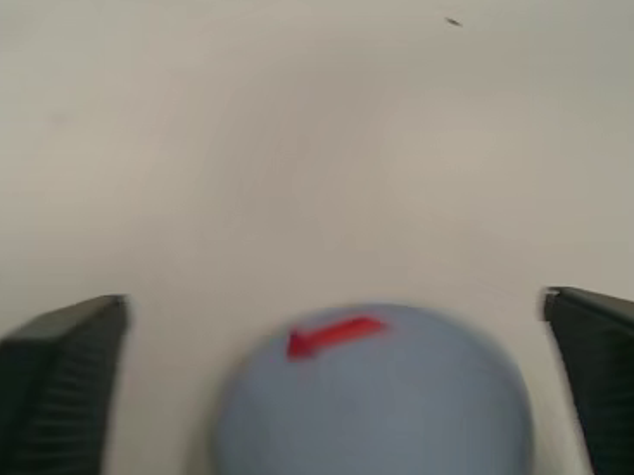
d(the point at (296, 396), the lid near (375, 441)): 1.4 centimetres
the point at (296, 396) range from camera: 9.8 centimetres
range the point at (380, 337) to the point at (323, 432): 1.9 centimetres
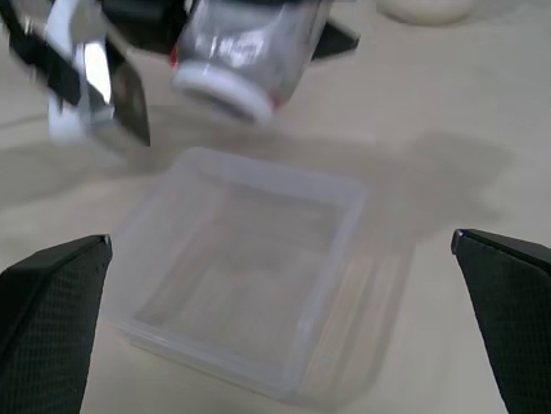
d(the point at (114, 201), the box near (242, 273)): 10.6 centimetres
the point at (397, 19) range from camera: 55.9 centimetres
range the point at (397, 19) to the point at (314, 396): 45.9 centimetres
